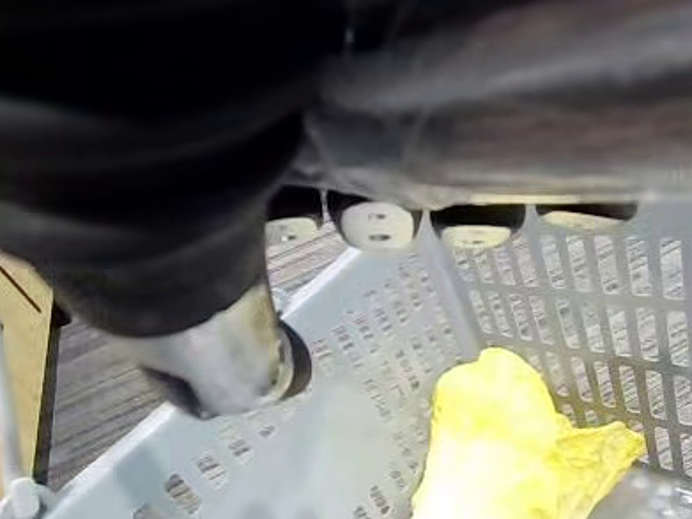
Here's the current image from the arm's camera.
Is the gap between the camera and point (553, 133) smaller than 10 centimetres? yes
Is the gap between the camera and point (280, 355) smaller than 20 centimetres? yes
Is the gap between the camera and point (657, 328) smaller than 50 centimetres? yes
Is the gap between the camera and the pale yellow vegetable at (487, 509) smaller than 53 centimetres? yes
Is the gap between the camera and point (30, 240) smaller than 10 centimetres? yes
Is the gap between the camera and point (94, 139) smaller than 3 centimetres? no
